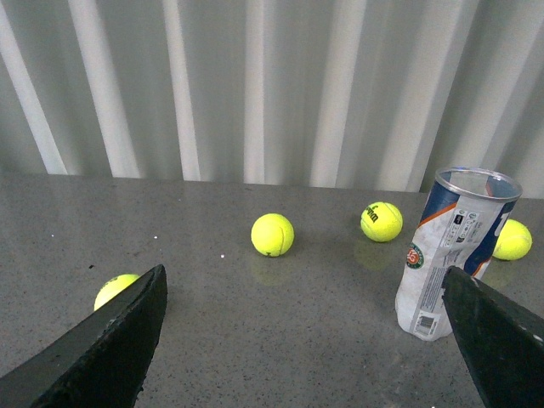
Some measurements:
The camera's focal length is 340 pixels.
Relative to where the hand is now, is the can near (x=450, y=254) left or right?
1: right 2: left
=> 1
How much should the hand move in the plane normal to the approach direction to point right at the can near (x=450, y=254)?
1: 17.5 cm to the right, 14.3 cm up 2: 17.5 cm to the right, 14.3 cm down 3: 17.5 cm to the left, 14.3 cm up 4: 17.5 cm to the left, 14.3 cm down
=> 2
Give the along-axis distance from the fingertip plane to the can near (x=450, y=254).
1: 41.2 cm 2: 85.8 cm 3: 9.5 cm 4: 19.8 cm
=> 4
